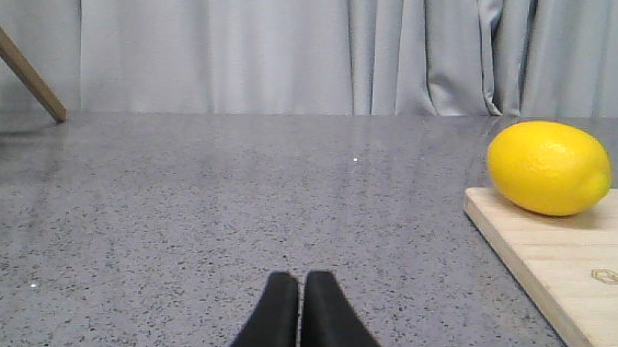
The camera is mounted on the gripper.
The lemon has a depth from the camera of 36.1 cm.
To center on the lemon, the arm must translate right.
